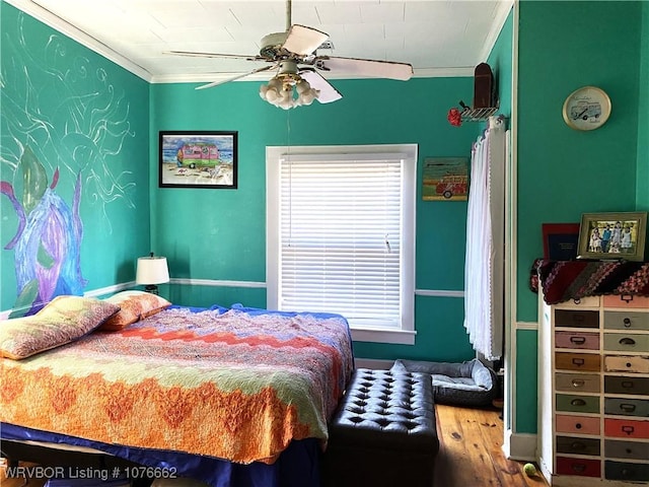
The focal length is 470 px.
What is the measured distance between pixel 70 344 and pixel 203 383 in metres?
1.11

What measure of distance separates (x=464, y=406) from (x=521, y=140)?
2067 mm

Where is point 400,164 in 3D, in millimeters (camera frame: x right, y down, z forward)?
(669, -696, 4129)

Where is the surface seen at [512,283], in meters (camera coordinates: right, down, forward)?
(1.14, 0.24, 2.82)

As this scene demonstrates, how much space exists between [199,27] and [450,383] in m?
3.30

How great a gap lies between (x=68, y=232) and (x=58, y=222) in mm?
124

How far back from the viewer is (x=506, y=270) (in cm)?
296

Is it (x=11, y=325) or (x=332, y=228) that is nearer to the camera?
(x=11, y=325)

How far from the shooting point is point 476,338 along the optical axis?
335cm

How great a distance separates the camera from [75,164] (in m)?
3.45

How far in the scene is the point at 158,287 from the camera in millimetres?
4516

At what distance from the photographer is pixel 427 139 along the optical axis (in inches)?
161

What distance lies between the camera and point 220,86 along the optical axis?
14.1ft

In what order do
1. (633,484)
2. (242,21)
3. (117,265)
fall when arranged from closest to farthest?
(633,484) < (242,21) < (117,265)

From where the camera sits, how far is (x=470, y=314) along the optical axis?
362 cm

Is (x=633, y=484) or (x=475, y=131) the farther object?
(x=475, y=131)

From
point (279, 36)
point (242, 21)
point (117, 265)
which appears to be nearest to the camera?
point (279, 36)

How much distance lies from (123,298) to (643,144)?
3.53 meters

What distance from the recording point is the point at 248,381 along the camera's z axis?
7.16 feet

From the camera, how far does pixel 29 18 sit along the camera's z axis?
9.91 ft

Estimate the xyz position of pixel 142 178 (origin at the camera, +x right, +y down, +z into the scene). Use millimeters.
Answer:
(-1702, -612, 4359)

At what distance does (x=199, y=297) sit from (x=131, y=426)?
2325 millimetres

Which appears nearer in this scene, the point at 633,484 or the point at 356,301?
the point at 633,484
